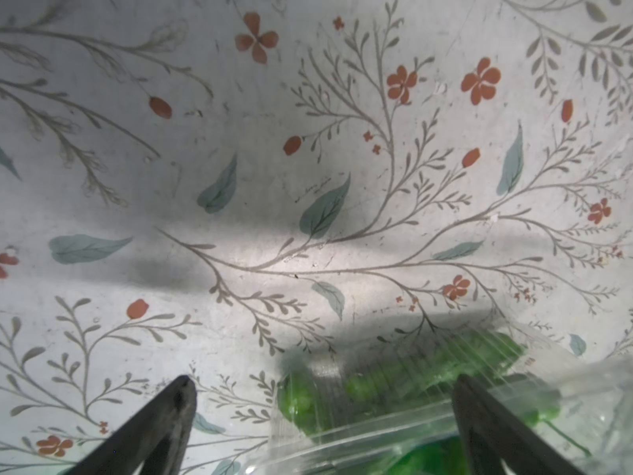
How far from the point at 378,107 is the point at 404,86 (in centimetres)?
1.3

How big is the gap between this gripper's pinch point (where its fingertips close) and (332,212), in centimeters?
6.7

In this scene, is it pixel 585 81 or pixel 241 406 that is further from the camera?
pixel 241 406

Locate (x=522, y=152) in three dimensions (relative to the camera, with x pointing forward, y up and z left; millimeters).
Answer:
(125, 38, -98)

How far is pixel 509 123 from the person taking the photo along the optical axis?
0.119 meters

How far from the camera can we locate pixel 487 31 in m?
0.105

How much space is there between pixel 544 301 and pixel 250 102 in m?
0.196

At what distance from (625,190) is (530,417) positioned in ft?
0.416

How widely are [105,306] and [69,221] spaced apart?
0.126 ft

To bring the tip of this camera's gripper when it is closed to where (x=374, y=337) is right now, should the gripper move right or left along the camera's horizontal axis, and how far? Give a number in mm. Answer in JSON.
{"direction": "right", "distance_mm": 31}

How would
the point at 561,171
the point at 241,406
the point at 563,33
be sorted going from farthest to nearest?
the point at 241,406 → the point at 561,171 → the point at 563,33

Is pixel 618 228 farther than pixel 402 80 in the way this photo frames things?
Yes

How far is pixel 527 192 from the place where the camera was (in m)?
0.133

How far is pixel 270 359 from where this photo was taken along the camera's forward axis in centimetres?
14.7

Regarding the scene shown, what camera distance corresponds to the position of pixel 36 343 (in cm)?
12.4

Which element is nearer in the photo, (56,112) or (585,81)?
(56,112)

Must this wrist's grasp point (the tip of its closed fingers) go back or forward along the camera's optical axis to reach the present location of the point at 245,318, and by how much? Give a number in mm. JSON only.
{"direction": "forward", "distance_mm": 40}

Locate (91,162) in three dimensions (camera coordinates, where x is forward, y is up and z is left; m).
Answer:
(0.102, 0.026, 0.085)

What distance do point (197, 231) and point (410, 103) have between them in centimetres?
10.4

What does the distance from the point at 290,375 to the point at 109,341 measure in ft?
0.301

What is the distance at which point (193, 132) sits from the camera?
103 millimetres

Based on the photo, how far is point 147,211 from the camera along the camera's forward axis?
0.111 metres

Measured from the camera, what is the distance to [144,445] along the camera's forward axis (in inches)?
2.78

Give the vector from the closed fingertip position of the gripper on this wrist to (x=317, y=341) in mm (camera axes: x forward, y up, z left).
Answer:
(51, -3, 1)

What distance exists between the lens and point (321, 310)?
0.459 ft

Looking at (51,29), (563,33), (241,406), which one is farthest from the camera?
(241,406)

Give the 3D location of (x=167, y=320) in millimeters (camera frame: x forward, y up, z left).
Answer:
(129, -37, 72)
